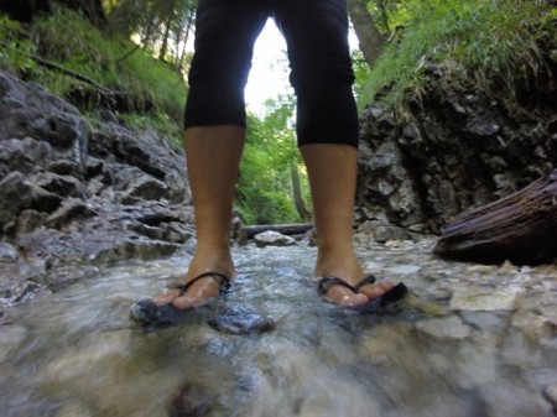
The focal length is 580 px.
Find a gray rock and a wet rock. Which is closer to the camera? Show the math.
Gray rock: at (444, 328), depth ~ 80.8 cm
Wet rock: at (483, 298), depth ~ 91.9 cm
Depths: 80.8 < 91.9
Closer: gray rock
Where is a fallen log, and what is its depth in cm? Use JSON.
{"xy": [279, 228], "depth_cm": 323.5}
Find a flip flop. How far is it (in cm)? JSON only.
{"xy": [168, 311], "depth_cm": 86.4}
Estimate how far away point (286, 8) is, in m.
1.05
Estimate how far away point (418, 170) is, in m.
2.43
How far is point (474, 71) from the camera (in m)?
2.29
